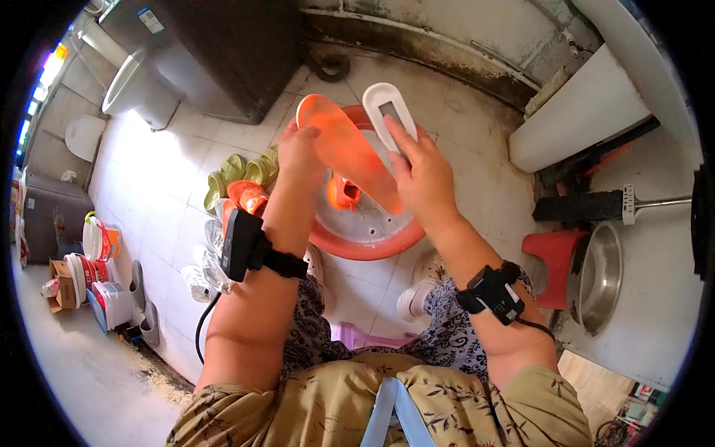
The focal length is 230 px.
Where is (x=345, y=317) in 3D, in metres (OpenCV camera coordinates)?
(-0.055, 0.325, 0.744)

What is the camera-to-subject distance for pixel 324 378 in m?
0.210

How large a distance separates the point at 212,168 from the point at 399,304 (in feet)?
2.929

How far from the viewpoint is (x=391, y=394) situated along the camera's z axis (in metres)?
0.199

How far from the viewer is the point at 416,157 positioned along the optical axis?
25.2cm

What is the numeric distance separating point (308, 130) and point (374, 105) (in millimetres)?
90

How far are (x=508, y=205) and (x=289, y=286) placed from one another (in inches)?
33.98

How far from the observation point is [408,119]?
271mm

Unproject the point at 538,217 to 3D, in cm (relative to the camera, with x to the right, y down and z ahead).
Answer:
(76.2, -2.3, 76.6)

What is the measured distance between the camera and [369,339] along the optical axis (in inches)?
28.65

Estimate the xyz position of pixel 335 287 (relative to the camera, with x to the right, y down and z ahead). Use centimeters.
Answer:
(-8.8, 22.0, 75.2)

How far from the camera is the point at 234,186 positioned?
0.680m

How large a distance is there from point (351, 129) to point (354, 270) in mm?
520

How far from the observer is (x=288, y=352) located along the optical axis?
295mm

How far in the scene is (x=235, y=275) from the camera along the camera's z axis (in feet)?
0.662

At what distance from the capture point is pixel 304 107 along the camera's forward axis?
11.16 inches
